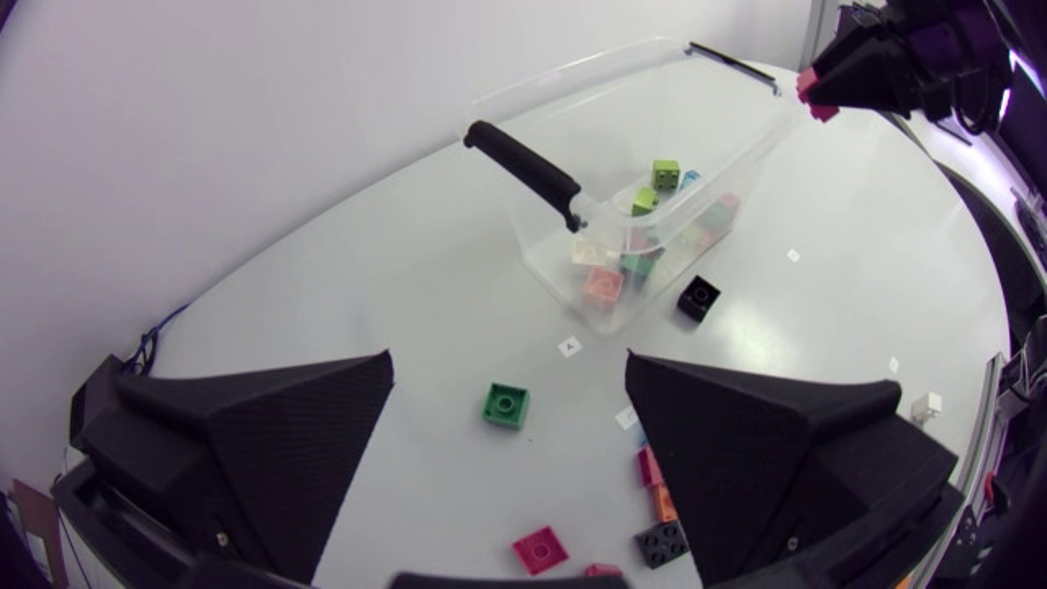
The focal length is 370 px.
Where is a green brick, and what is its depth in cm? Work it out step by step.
Location: (506, 404)
Edges: (484, 401), (526, 411)
Span in pixels = √((526 − 484)² + (411 − 401)²) = 43 px
True span ≈ 3.5 cm
Depth = focal length × true span ÷ span in pixels = 370 × 3.5 ÷ 43 = 30.1 cm
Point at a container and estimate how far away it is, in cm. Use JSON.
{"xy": [622, 69], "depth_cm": 32.9}
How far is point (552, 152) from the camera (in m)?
0.339
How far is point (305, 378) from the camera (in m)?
0.062
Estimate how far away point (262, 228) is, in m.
0.474
